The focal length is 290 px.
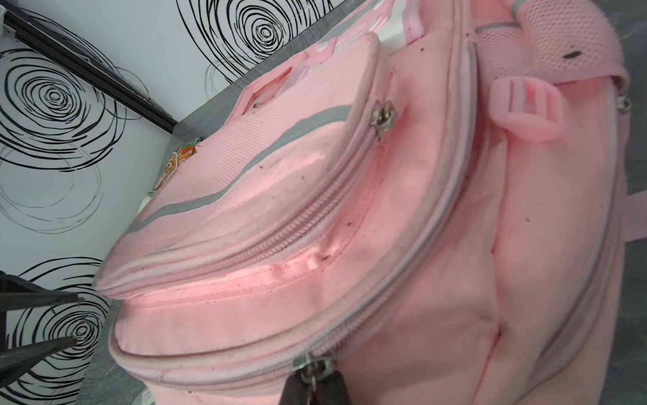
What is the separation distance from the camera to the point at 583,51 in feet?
0.413

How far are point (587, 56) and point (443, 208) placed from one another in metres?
0.092

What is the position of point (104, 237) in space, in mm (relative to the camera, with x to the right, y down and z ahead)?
(-540, 81, 696)

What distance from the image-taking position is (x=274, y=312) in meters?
0.100

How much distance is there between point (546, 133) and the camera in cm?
11.5

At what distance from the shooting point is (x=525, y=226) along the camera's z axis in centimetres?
10.6

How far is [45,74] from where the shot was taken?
2.181 ft

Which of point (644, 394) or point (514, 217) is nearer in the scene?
point (514, 217)

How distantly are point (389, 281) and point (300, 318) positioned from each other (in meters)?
0.030

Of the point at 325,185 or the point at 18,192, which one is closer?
the point at 325,185

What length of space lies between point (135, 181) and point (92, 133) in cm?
14.1

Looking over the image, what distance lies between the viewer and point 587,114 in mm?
120

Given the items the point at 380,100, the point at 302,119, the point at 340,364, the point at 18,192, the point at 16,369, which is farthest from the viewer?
the point at 18,192

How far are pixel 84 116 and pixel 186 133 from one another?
0.808ft

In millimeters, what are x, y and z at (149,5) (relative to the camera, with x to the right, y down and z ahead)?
(-347, -366, 593)

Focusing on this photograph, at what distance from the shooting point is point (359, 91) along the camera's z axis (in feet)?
0.367

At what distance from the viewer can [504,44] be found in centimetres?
14.1

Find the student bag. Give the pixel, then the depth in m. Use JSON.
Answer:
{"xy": [425, 231], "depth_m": 0.093}
